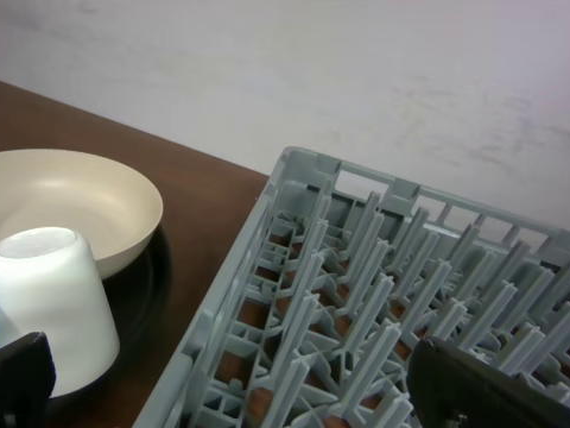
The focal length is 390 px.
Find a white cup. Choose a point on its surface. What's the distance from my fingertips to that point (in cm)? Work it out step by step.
Where the fingertips would meet: at (231, 354), depth: about 9.5 cm
White cup: at (51, 302), depth: about 21.7 cm
Forward = object depth - fingertip depth = 21.7 - 9.5 = 12.2 cm
Right of the fingertips: about -10.2 cm
Down from the fingertips: about 1.6 cm
Total distance = sqrt(forward^2 + right^2 + down^2) = sqrt(12.2^2 + (-10.2)^2 + 1.6^2) = 16.0 cm
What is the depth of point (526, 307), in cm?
38.7
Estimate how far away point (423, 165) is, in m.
0.567
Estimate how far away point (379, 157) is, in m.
0.583
